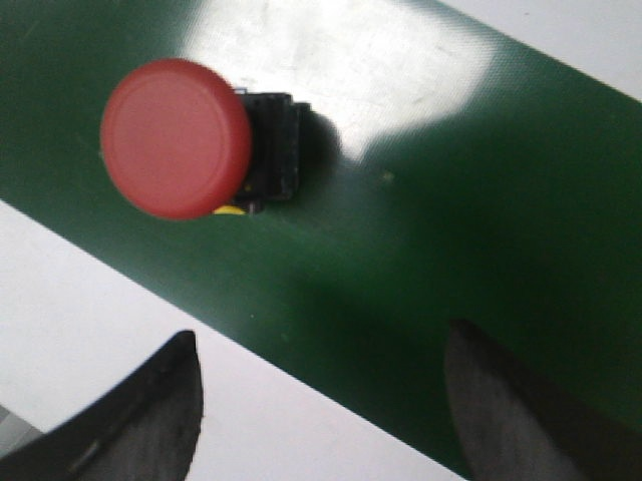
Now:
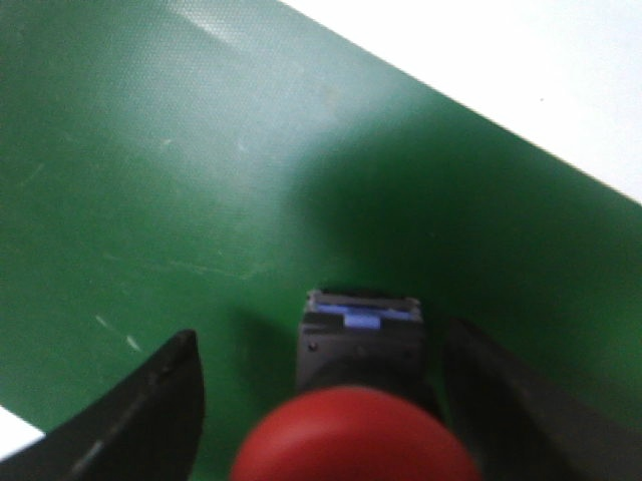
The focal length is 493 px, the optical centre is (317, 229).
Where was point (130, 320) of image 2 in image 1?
hidden
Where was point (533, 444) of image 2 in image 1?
on the gripper
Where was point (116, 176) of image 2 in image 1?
hidden
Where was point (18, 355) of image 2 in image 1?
[105, 218]
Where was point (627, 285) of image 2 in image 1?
[565, 137]
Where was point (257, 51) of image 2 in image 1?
out of view
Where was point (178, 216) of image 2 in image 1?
hidden
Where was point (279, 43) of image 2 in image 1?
out of view
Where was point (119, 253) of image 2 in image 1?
hidden
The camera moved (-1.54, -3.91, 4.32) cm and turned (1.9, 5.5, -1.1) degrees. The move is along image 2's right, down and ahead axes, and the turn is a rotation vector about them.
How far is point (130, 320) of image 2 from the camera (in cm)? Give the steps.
Same point in image 1: hidden, so can't triangulate
Estimated depth ≈ 15.0 cm
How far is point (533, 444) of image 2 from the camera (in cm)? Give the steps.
Same point in image 1: it moves with the camera, so can't triangulate
Estimated depth ≈ 7.4 cm
